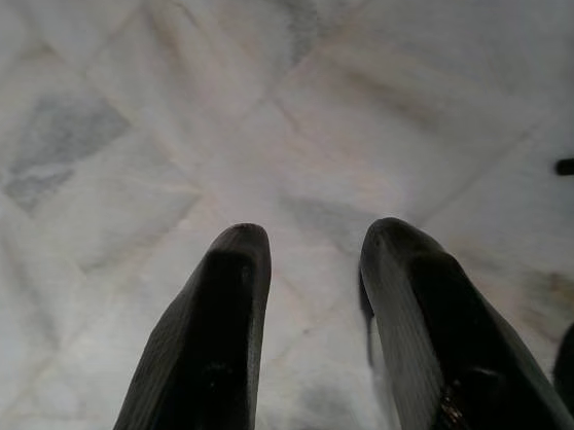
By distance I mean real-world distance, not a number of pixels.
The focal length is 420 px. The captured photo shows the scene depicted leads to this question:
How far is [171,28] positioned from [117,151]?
23.6cm

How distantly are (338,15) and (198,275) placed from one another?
684 millimetres

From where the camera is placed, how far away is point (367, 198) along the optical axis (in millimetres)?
647

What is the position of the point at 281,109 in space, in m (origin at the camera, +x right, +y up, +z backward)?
(-0.010, 0.170, -0.671)

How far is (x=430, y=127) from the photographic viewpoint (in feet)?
2.085

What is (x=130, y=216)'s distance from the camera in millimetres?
705

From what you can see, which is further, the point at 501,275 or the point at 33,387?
the point at 33,387

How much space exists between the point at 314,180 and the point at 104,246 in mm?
375

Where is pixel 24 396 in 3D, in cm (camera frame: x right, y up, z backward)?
(-47.0, -32.5, -74.4)

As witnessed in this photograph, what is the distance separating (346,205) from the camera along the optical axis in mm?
652

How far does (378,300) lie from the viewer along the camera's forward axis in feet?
0.304

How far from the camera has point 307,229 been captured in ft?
2.166

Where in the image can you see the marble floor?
[162,118]

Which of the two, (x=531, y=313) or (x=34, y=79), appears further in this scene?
(x=34, y=79)

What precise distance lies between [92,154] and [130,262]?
205 mm

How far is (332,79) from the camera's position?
0.660 m

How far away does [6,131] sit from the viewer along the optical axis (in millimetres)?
790
